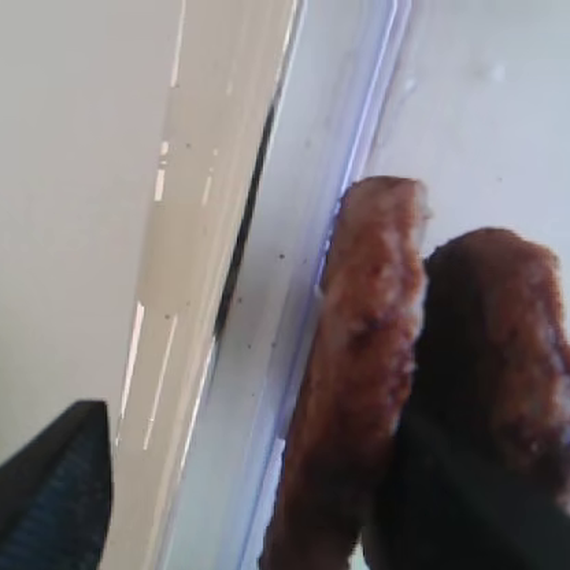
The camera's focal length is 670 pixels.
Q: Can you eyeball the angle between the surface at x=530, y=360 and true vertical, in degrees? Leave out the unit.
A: 33
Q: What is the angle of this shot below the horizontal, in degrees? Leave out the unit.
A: 76
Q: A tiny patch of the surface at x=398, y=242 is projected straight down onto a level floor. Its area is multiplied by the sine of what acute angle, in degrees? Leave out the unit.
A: 29
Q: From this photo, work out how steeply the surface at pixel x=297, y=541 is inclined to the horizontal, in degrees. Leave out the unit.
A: 42
